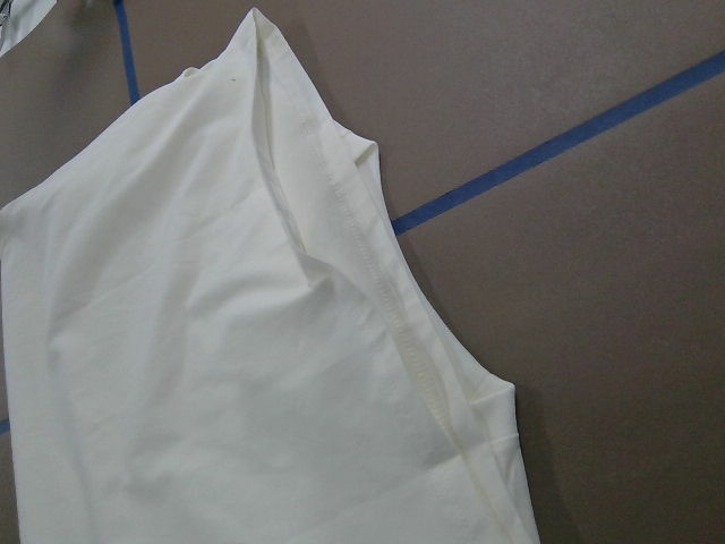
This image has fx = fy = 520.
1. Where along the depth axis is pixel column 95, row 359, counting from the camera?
Approximately 14.7in
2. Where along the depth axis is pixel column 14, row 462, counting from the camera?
Approximately 14.9in
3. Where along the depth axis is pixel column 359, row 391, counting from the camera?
Approximately 11.2in
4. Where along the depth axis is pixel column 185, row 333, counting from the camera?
Approximately 13.5in
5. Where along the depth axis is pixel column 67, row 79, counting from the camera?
Approximately 19.6in
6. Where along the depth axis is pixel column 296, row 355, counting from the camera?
Approximately 12.1in
